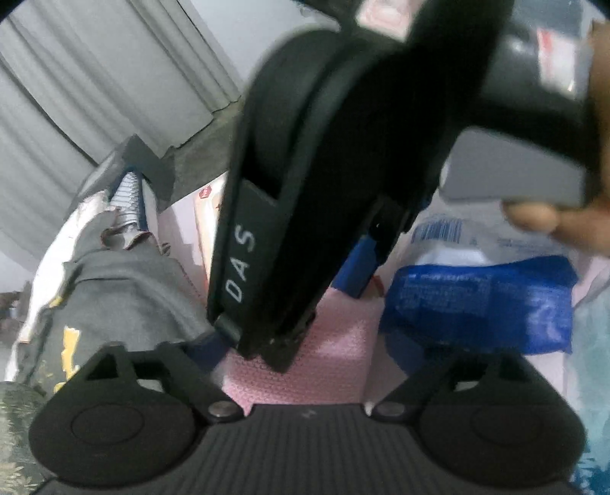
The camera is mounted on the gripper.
Length of the straight line joining the surface at column 89, row 172 and the surface at column 457, row 361? In centimeters, please. Tell me briefly.
Approximately 220.7 cm.
What distance is the surface at column 497, row 398 from the camera at? In centimeters, please. Answer in a sentence.
It's 5.5 cm away.
Looking at this photo, is the surface at column 234, row 91 or the surface at column 457, row 361 farther from where the picture was taken? Tell me briefly.
The surface at column 234, row 91, by depth.
From where this photo was taken, how far away is the surface at column 211, row 60? In centimeters, please. Tell me briefly.
143.7 cm.
Estimate how far from the lens the surface at column 89, row 172 is. In centimeters, please. Tell me briefly.
About 148.1 cm from the camera.
